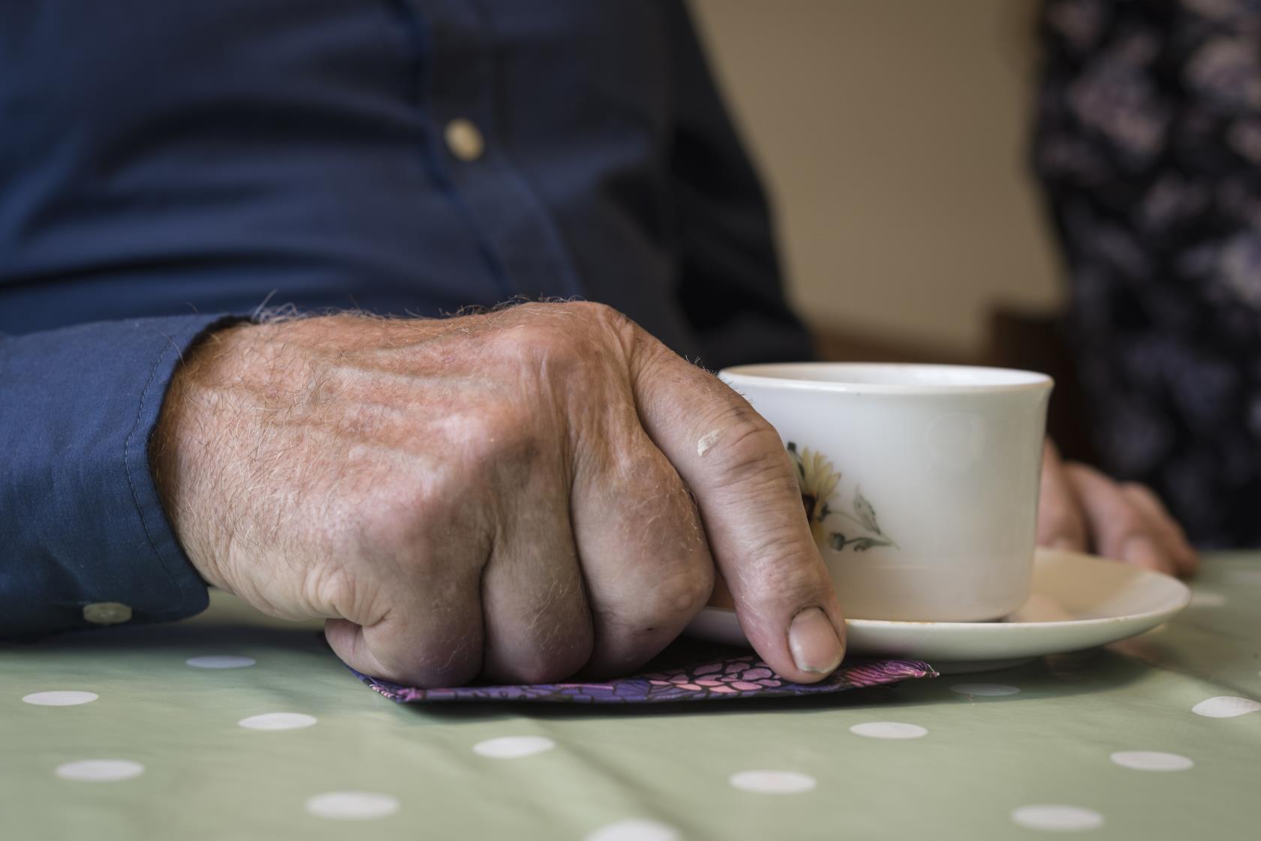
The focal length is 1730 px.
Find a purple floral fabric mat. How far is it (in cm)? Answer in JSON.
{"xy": [673, 681], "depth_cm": 38.3}
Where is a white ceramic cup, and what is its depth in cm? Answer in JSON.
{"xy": [913, 479], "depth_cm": 42.0}
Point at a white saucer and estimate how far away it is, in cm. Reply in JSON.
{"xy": [1018, 635], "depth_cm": 38.8}
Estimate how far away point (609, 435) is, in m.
0.380
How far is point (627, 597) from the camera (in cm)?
37.9
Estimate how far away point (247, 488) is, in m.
0.388
